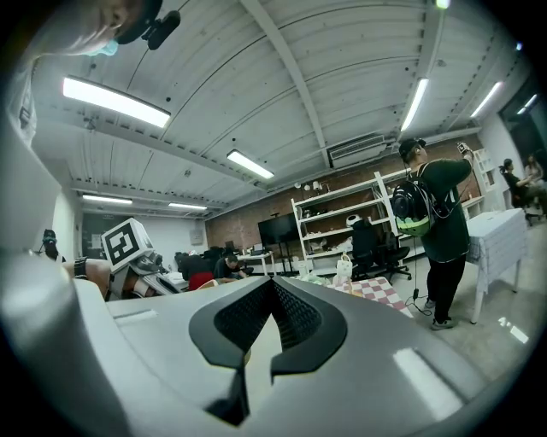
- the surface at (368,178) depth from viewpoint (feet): 9.1
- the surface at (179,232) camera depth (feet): 15.4
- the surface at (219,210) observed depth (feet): 17.1
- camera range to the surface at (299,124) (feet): 6.1
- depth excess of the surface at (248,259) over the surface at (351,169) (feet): 4.3
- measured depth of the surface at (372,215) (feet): 8.8
